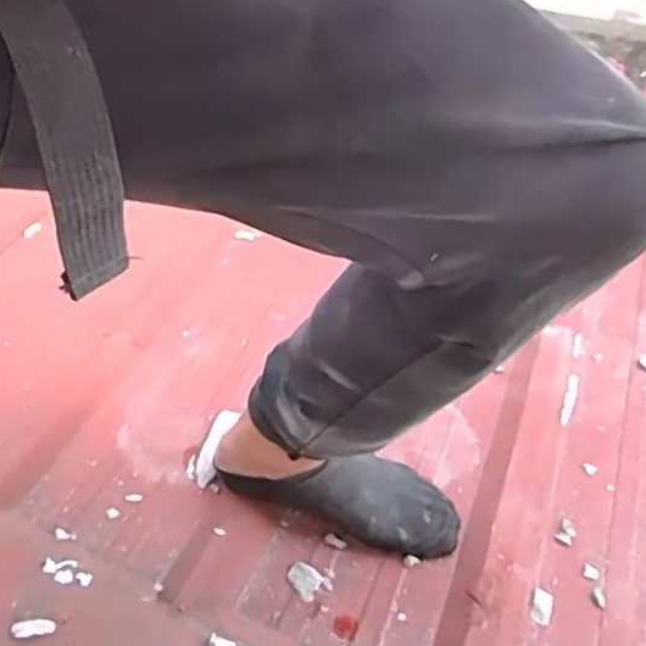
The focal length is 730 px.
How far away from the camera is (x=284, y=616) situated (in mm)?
681

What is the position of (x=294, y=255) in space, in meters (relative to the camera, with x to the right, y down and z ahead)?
(-0.045, -0.097, 1.067)

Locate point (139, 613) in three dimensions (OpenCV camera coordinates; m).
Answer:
(-0.163, 0.258, 0.630)

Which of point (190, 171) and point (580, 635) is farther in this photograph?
point (580, 635)

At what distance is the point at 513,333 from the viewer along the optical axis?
47.5cm

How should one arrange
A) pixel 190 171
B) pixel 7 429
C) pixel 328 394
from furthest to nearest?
pixel 7 429 → pixel 328 394 → pixel 190 171

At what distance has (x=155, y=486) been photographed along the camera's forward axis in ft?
2.58

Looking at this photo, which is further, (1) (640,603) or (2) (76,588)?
(1) (640,603)

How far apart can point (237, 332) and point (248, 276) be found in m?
0.10

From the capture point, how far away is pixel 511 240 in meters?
0.41

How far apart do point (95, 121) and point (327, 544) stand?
2.007 ft

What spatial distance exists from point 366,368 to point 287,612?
276 mm

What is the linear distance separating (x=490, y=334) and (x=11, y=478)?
1.772 feet

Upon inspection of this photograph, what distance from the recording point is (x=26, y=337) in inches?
37.31

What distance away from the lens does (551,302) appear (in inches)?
18.48

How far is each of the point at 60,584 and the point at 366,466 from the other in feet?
1.03

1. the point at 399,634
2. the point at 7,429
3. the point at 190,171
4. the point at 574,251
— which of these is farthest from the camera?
the point at 7,429

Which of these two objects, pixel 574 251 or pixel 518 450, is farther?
pixel 518 450

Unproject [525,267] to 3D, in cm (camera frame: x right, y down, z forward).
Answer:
(11.3, -3.1, 44.0)

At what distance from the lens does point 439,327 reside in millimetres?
471

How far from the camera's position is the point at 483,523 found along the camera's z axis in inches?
29.96

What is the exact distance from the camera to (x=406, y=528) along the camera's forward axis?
2.404 feet
